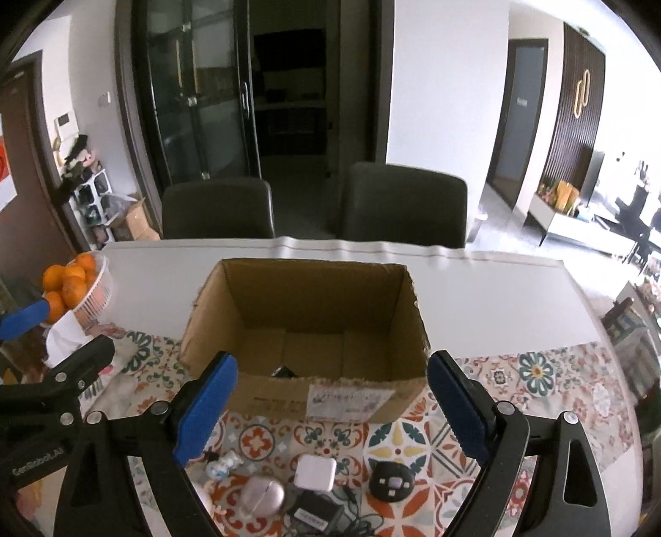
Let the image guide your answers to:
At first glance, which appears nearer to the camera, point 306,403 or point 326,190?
point 306,403

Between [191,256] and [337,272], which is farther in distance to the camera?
[191,256]

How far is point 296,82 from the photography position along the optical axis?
234.7 cm

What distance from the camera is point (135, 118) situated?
108.5 centimetres

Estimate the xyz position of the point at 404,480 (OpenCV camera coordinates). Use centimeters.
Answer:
(8.5, 24.2, 21.6)

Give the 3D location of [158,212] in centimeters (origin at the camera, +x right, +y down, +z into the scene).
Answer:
(-123.2, -42.3, 155.4)

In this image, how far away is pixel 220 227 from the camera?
0.646 m

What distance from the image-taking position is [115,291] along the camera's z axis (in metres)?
0.476

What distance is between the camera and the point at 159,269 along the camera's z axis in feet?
1.751

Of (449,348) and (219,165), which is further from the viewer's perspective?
(219,165)

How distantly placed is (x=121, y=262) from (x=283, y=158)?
2896mm

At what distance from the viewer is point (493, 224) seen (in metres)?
2.150

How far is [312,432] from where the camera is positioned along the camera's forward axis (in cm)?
29.0

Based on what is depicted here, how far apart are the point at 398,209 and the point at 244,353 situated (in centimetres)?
56.7

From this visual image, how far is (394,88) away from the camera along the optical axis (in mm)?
993

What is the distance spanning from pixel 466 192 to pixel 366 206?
0.306 m

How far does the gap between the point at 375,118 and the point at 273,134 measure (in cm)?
204.7

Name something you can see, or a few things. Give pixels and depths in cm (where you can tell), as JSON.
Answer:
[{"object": "black round gadget", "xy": [390, 484], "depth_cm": 21.4}, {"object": "black adapter", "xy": [314, 513]}, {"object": "patterned cloth", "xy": [413, 439], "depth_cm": 27.6}, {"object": "white cube", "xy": [316, 473], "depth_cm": 22.6}]
